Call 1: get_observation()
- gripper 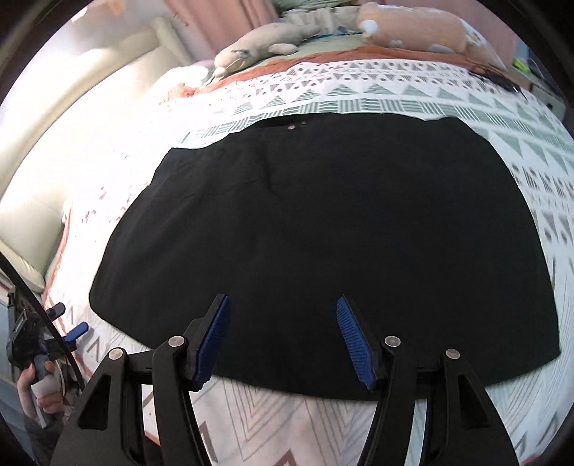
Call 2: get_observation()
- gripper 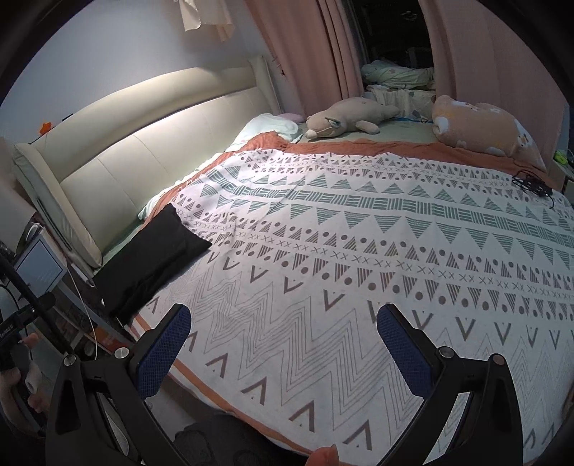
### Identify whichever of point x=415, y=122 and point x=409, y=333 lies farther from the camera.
point x=415, y=122

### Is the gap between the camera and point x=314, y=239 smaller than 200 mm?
no

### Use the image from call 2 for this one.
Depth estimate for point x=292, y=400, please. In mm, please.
253

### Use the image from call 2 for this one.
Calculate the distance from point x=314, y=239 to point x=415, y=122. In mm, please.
1193

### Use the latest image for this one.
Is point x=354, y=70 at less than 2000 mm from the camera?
yes

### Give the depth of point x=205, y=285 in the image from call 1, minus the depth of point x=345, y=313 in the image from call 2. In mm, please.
-120

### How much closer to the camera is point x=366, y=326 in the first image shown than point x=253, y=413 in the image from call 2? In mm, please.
159

